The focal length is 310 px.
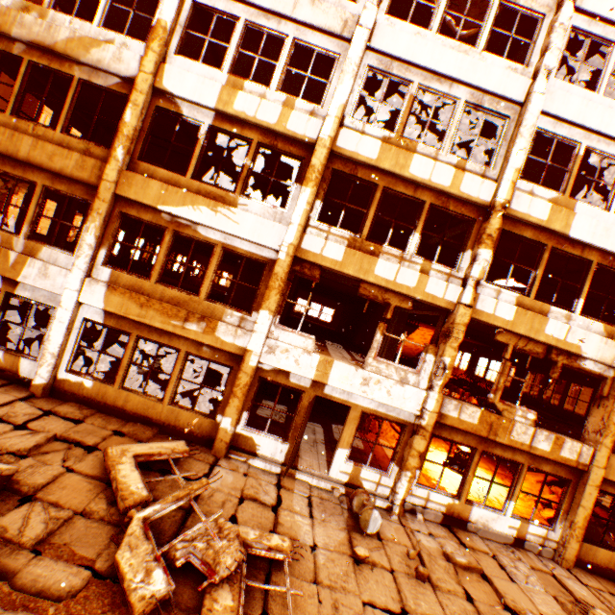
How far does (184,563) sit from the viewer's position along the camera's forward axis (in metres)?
4.83

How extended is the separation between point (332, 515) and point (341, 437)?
1.85 m

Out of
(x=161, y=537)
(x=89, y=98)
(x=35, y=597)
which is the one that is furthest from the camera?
(x=89, y=98)

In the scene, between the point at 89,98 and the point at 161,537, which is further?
the point at 89,98

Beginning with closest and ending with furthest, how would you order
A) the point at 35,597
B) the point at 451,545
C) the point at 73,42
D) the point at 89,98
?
the point at 35,597 → the point at 451,545 → the point at 73,42 → the point at 89,98

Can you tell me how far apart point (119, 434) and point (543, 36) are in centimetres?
1548

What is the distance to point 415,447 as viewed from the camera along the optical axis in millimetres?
8242

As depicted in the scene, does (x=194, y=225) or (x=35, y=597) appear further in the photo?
(x=194, y=225)

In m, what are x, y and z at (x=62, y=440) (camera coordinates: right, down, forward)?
(-5.33, 2.90, 6.71)

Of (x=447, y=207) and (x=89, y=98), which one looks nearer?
(x=447, y=207)

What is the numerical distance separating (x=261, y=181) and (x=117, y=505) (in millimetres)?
11818

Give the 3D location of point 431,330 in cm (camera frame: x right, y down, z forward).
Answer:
(942, 171, 2327)

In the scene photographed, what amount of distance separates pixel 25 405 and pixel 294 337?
668 centimetres

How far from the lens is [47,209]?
47000mm

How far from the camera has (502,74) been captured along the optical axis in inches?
331

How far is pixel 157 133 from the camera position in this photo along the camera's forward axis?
38.7 ft

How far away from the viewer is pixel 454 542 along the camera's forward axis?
25.3 ft

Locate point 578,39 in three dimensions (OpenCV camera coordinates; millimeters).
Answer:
(8338, -8220, 9445)

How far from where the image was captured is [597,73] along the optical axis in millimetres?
10219

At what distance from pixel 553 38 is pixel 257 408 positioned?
14.3 metres

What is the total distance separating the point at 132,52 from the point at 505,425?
46.6ft

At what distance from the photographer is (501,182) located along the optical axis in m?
8.26

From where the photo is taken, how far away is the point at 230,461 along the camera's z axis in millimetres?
7984
